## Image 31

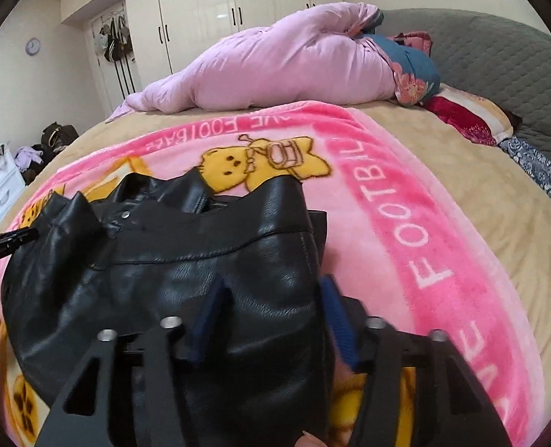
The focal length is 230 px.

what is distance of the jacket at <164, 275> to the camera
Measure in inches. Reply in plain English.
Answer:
The jacket at <164, 275> has a depth from the camera of 5.5 in.
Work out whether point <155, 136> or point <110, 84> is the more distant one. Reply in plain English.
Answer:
Measured from the camera, the farther of point <155, 136> and point <110, 84> is point <110, 84>.
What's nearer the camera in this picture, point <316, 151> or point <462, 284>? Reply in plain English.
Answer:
When point <316, 151> and point <462, 284> are compared by distance to the camera, the closer is point <462, 284>.
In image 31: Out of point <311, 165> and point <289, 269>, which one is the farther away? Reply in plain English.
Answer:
Of point <311, 165> and point <289, 269>, the one farther from the camera is point <311, 165>.
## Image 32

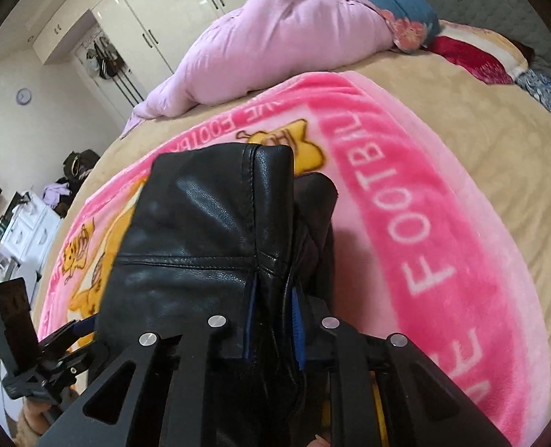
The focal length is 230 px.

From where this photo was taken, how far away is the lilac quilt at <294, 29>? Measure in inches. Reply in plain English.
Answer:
In camera coordinates, the lilac quilt at <294, 29> has a depth of 16.5 in.
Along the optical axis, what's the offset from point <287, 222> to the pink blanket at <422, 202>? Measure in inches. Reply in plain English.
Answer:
The pink blanket at <422, 202> is farther from the camera than point <287, 222> by 3.0 in.
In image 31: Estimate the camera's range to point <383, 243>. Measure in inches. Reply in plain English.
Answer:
Along the camera's viewing axis, point <383, 243> is 7.8 in out.
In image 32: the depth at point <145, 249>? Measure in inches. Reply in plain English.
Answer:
Relative to the camera, point <145, 249> sits at a depth of 6.4 in.
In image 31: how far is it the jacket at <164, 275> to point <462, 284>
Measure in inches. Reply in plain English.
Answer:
The straight-line distance between the jacket at <164, 275> and point <462, 284> is 9.9 in.
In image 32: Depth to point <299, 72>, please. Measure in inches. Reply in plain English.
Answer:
Measured from the camera, point <299, 72> is 20.6 in away.
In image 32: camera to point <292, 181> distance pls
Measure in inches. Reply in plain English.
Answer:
The distance from the camera to point <292, 181> is 4.7 in.
